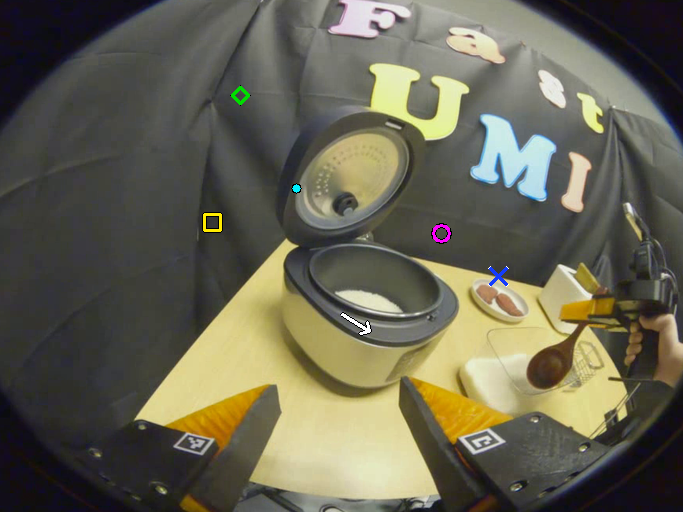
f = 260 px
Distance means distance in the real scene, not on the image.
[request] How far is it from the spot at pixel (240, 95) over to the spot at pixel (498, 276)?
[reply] ~1.287 m
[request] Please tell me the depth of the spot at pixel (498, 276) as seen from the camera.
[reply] ~0.906 m
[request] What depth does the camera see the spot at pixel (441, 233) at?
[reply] ~0.860 m
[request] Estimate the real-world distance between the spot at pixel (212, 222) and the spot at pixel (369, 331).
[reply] ~0.850 m
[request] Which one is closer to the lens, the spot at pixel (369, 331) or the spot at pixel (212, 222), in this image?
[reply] The spot at pixel (369, 331)
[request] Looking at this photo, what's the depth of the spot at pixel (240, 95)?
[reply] ~0.668 m
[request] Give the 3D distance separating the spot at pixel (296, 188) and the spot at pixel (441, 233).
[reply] ~0.692 m
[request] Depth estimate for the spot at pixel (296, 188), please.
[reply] ~0.310 m
